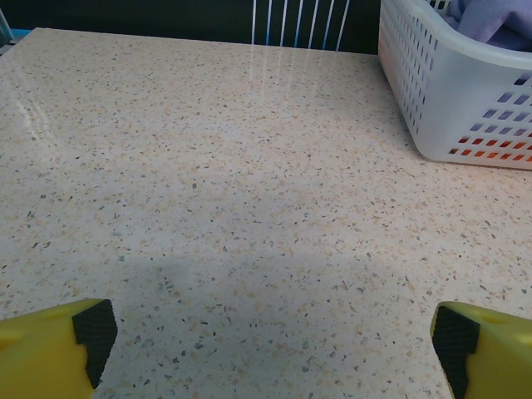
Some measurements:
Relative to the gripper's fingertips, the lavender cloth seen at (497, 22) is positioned 159 millimetres to the right, 81 millimetres up and 194 millimetres forward.
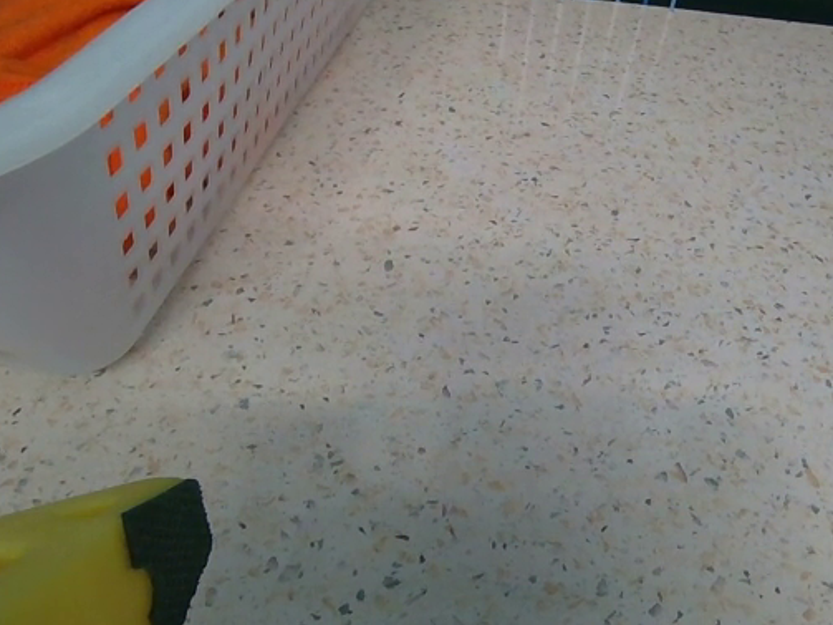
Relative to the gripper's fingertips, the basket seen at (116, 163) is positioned 88 millimetres to the left, 32 millimetres up and 67 millimetres forward.
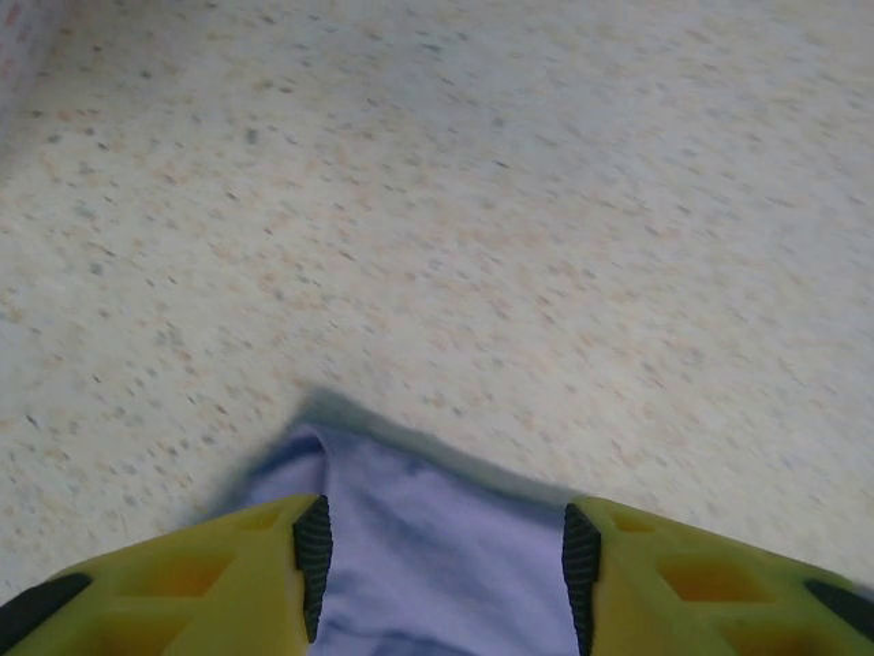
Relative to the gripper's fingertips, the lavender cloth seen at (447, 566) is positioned 1 millimetre to the right, 112 millimetres down and 81 millimetres forward.
